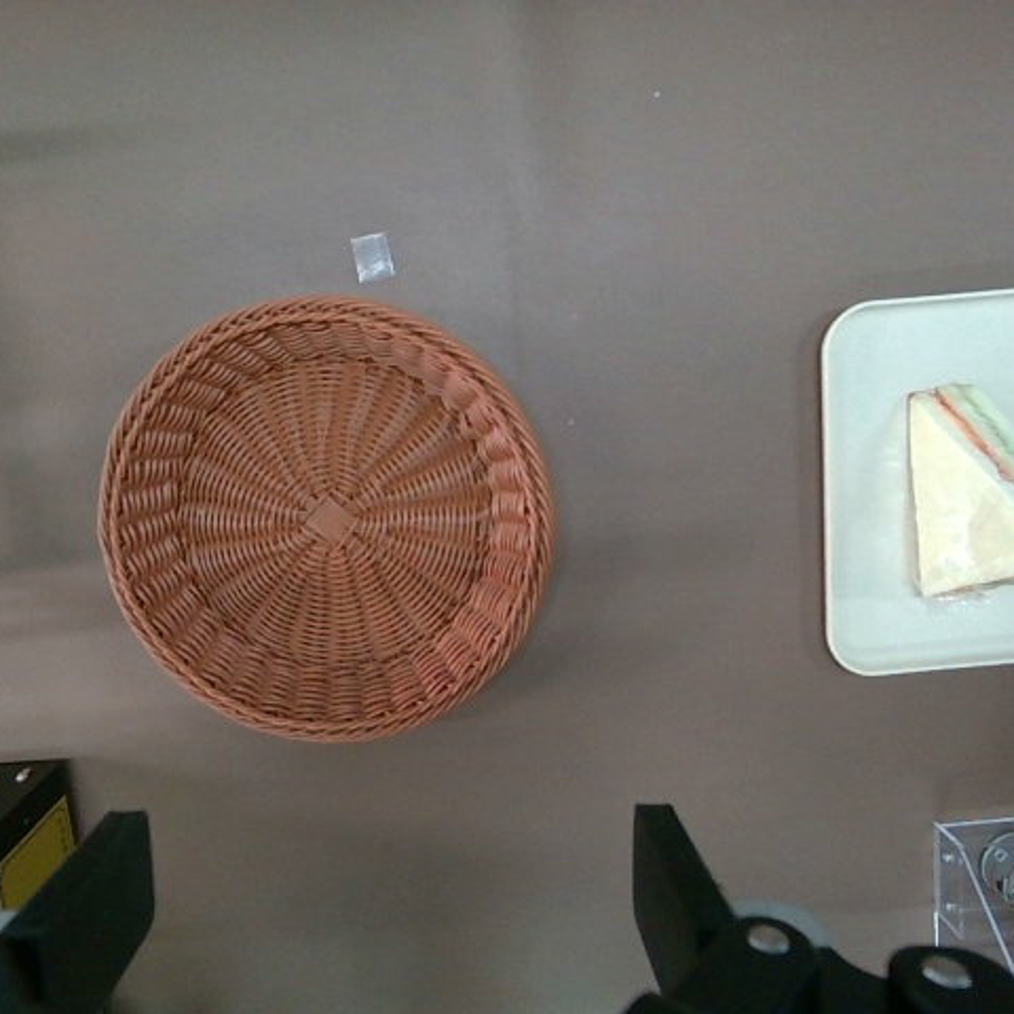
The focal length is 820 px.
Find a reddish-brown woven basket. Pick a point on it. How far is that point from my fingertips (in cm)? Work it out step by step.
Where the fingertips would meet: at (387, 781), depth ≈ 16.3 cm
Reddish-brown woven basket: at (326, 516), depth ≈ 57.4 cm
Forward = object depth - fingertip depth = 57.4 - 16.3 = 41.1 cm
Right of the fingertips ≈ -7.3 cm
Down from the fingertips ≈ -5.4 cm
Distance = √(forward² + right² + down²) = √(41.1² + (-7.3)² + (-5.4)²) = 42.1 cm
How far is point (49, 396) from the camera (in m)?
0.576
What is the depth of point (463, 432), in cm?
56.0
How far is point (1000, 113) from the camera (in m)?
0.539
